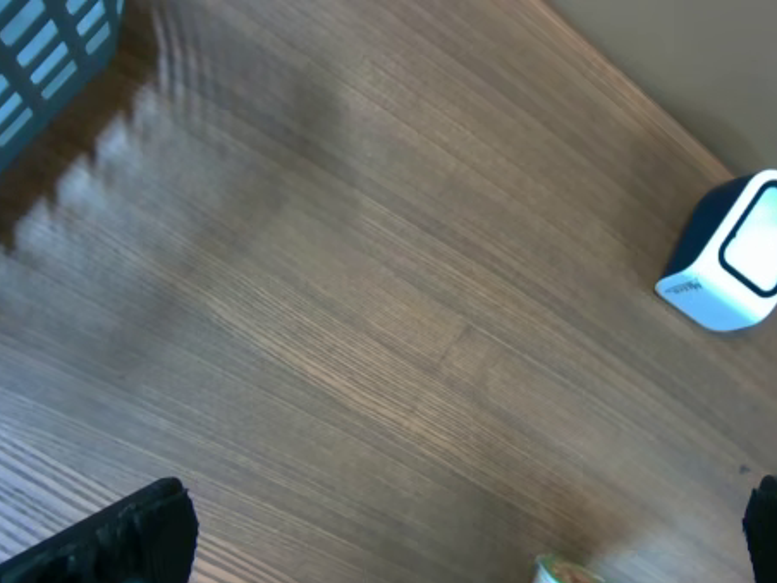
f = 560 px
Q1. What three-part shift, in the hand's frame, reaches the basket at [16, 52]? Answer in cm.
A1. left 22.0 cm; up 6.7 cm; forward 22.3 cm

